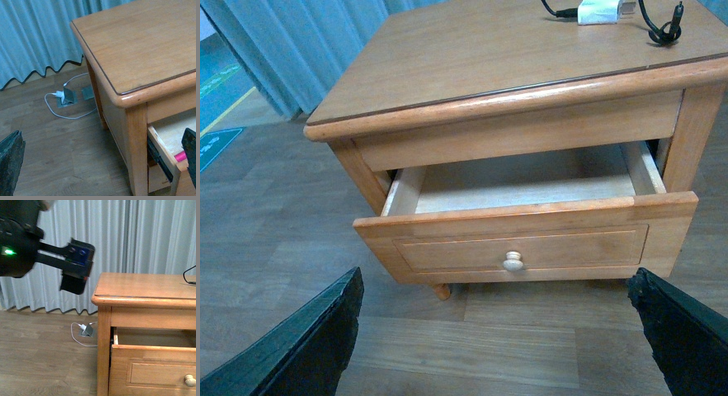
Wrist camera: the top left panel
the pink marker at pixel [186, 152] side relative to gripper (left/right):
Right.
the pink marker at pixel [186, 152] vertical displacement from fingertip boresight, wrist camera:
0.5 centimetres down.
